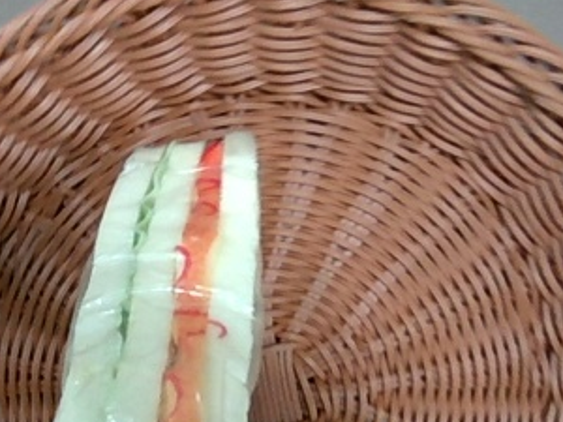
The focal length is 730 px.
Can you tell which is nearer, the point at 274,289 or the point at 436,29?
the point at 436,29

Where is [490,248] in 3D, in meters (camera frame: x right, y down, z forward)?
(0.077, 0.015, 0.279)

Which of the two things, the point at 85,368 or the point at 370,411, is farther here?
the point at 370,411

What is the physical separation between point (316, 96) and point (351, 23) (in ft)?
0.114

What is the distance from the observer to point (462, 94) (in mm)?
252

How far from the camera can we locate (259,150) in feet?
0.887

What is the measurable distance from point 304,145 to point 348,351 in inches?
3.12

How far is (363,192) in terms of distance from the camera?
275mm

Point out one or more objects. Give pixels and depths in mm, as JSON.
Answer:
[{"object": "basket", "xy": [492, 269], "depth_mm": 278}]

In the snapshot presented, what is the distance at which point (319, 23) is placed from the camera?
0.245 m

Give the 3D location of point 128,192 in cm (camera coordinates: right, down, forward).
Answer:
(-5.1, -0.6, 23.8)

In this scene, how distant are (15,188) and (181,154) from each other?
0.062 meters

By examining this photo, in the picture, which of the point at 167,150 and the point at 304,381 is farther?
the point at 304,381

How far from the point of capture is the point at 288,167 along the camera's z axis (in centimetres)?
27.3

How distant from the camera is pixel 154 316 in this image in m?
0.195

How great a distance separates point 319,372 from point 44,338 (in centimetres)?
10.6

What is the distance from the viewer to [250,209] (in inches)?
8.95

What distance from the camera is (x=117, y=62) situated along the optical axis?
0.244 m
